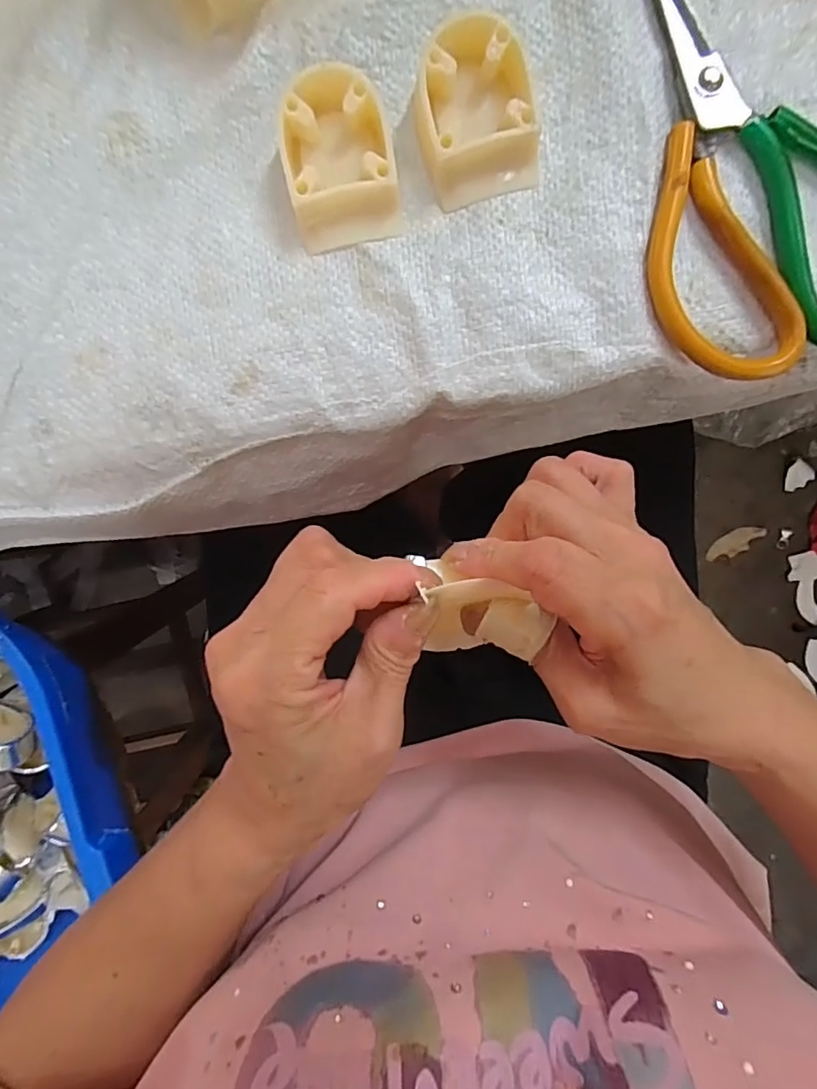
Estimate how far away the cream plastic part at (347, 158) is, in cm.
22.1
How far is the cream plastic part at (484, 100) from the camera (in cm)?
21.8
